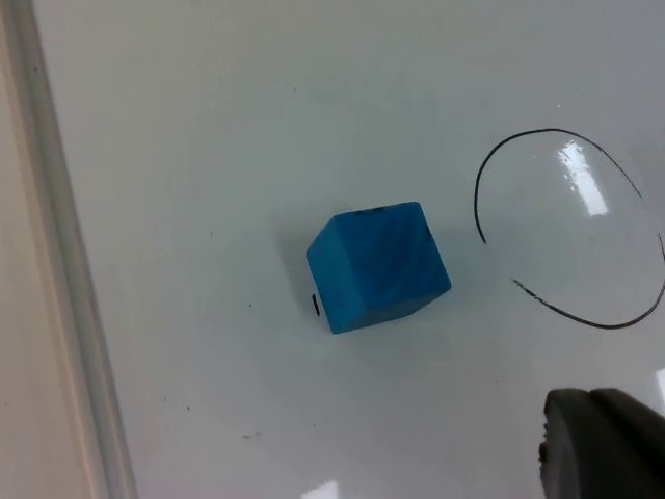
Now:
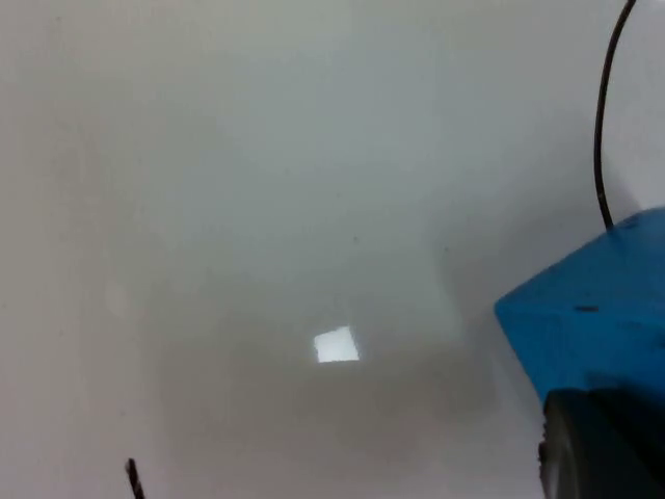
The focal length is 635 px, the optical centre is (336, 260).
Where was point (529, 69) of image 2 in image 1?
[447, 185]
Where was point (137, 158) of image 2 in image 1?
[311, 203]
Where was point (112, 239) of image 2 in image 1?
[304, 228]
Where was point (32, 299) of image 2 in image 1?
[280, 244]
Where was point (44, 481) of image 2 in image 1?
[284, 302]
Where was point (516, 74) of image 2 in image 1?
[442, 186]
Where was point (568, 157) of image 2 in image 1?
[465, 216]
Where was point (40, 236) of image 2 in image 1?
[282, 224]
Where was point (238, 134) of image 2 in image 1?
[344, 198]
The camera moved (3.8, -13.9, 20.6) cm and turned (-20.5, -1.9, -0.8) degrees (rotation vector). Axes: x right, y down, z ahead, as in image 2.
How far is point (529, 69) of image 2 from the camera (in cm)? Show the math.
Match in image 1: (447, 185)
Lens distortion: small
Without the rotation = (447, 185) rotated by (20.5, 1.9, 0.8) degrees = (486, -66)
Disparity in y = -66 - 69 = -135 px
Pixels from centre = -66 - 260 = -326 px
Depth = (focal length * move down - pixels from centre * move ahead) / disparity = (635 * (-13.9) - (-326) * 20.6) / (-135) = (-8826.5 - (-6715.6)) / (-135) = -2110.9 / (-135) = 15.6 cm
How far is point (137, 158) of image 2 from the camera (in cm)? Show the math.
Match in image 1: (311, 203)
Lens distortion: small
Without the rotation = (311, 203) rotated by (20.5, 1.9, 0.8) degrees = (333, -45)
Disparity in y = -45 - 158 = -203 px
Pixels from centre = -45 - 260 = -305 px
Depth = (focal length * move down - pixels from centre * move ahead) / disparity = (635 * (-13.9) - (-305) * 20.6) / (-203) = (-8826.5 - (-6283)) / (-203) = -2543.5 / (-203) = 12.5 cm
